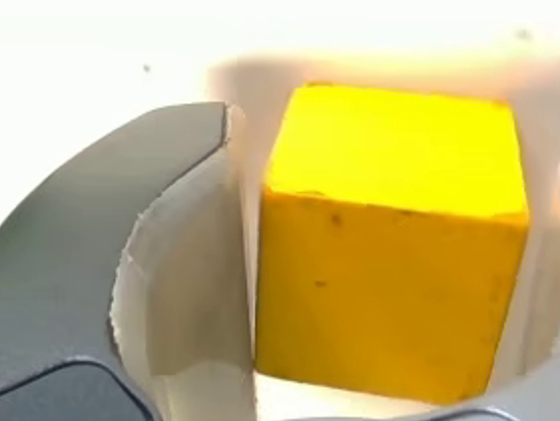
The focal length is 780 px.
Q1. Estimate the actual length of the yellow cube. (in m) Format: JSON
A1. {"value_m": 0.054}

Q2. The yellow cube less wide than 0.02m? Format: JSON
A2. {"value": false}

